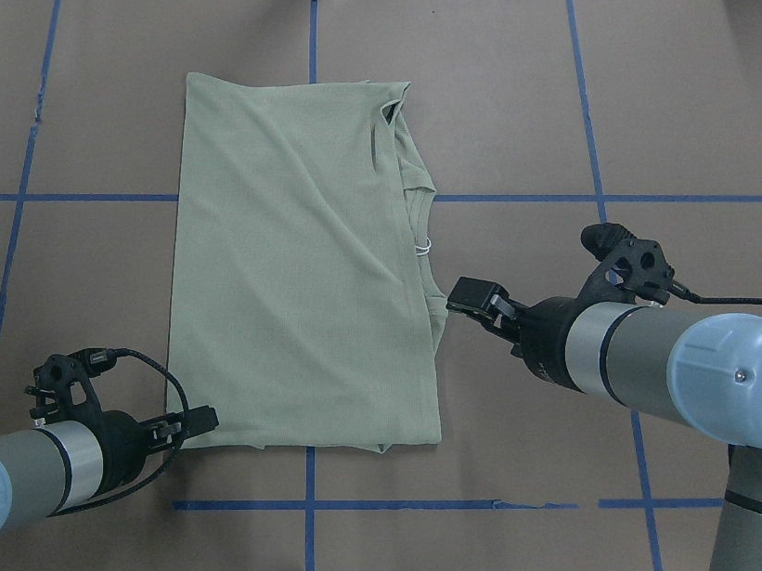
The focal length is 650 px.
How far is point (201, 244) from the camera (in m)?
0.858
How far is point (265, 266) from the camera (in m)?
0.851
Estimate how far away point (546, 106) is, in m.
0.961
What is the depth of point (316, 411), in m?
0.779
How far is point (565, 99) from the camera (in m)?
0.970
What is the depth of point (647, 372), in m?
0.422
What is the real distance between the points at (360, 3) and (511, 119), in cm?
30.7
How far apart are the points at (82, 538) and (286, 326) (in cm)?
33.6
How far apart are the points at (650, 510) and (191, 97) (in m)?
0.808
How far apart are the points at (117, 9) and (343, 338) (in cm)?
63.3
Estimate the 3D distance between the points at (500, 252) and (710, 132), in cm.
37.1
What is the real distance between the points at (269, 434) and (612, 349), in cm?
43.4
